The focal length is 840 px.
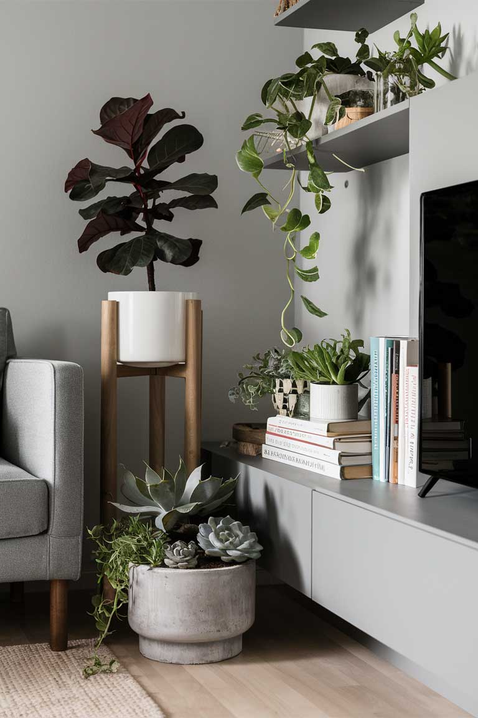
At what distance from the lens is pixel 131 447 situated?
288 centimetres

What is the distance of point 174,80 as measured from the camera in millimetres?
2926

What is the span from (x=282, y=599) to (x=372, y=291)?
3.38ft

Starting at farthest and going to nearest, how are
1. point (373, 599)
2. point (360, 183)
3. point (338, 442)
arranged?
point (360, 183), point (338, 442), point (373, 599)

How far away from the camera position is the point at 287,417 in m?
2.31

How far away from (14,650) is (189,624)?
0.49 metres

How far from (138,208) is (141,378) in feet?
2.01

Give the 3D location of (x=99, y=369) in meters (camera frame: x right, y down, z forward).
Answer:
(-0.47, 0.04, 2.85)

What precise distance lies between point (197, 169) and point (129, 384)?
79 cm

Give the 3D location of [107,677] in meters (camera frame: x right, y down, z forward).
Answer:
(-0.31, 0.75, 2.00)

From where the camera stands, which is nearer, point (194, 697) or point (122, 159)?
point (194, 697)

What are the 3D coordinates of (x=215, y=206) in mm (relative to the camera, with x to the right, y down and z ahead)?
(-72, -468, 2596)

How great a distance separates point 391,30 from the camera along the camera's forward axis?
239cm

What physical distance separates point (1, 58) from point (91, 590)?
1.76m

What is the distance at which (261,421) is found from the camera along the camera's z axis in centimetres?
306

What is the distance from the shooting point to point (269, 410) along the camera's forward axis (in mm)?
3057

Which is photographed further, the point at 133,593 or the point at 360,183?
the point at 360,183

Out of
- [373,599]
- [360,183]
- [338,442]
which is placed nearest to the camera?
[373,599]

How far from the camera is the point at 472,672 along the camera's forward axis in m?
1.38

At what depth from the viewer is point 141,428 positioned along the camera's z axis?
9.52 ft

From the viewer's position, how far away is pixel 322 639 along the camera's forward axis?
2324mm

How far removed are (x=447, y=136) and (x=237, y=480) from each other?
112 cm

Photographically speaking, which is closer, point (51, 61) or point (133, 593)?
point (133, 593)
